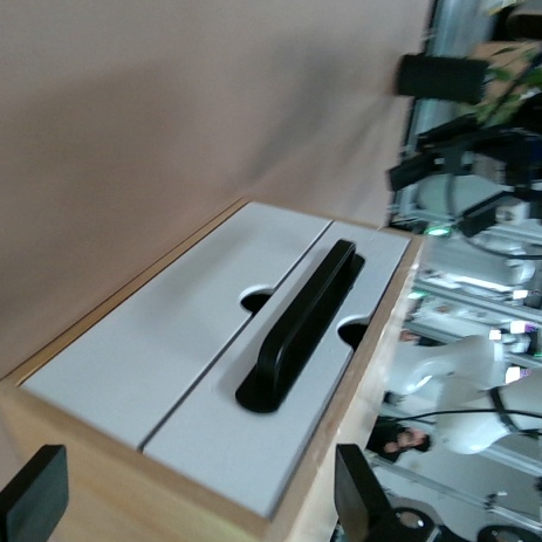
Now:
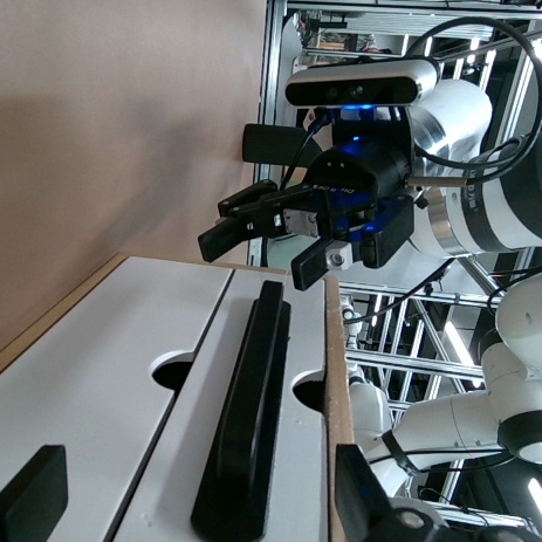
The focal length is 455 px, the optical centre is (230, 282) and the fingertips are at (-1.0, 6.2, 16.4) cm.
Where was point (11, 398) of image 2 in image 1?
[145, 305]
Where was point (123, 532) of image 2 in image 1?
[195, 391]
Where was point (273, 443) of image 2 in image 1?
[306, 361]
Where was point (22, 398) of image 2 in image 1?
[152, 305]
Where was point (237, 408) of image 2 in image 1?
[276, 331]
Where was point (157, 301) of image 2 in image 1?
[260, 243]
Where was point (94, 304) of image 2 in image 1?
[213, 241]
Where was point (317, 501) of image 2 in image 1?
[321, 401]
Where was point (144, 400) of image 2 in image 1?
[229, 317]
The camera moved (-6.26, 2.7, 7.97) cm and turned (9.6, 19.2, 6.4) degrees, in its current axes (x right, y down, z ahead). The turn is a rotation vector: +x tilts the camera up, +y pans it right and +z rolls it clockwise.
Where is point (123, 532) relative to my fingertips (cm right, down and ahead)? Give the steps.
In image 1: (195, 391)
Lens distortion: small
With the camera's turn undone = (195, 391) rotated by (-9.6, -19.2, -6.4) degrees = (43, 503)
Parallax in x = 43 − 123 = -80 px
Pixels from centre = 43 − 230 = -187 px
Depth = (focal length × move right − pixels from centre × move ahead) / parallax = (455 × (-6.26) − (-187) × 7.97) / (-80) = (-2848.3 − (-1490.39)) / (-80) = -1357.91 / (-80) = 17.0 cm
Right of the camera = (x − centre x) × depth / focal length = (123 − 230) × 17.0 / 455 = -4.0 cm
Down from the camera = (y − centre y) × depth / focal length = (532 − 282) × 17.0 / 455 = 9.3 cm
From the fingertips = (right, down, depth) − fingertips = (-4.0, 9.3, 17.0) − (-1.0, 6.2, 16.4) = (-3.0, 3.1, 0.6) cm
Would the fingertips close on that exact spot? no
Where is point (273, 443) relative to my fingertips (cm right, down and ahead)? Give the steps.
In image 1: (306, 361)
Lens distortion: small
With the camera's turn undone = (306, 361) rotated by (-9.6, -19.2, -6.4) degrees = (165, 442)
Parallax in x = 165 − 273 = -108 px
Pixels from centre = 165 − 230 = -65 px
Depth = (focal length × move right − pixels from centre × move ahead) / parallax = (455 × (-6.26) − (-65) × 7.97) / (-108) = (-2848.3 − (-518.05)) / (-108) = -2330.25 / (-108) = 21.6 cm
Right of the camera = (x − centre x) × depth / focal length = (273 − 230) × 21.6 / 455 = 2.0 cm
Down from the camera = (y − centre y) × depth / focal length = (443 − 282) × 21.6 / 455 = 7.6 cm
From the fingertips = (right, down, depth) − fingertips = (2.0, 7.6, 21.6) − (-1.0, 6.2, 16.4) = (3.0, 1.4, 5.2) cm
Would the fingertips close on that exact spot? no
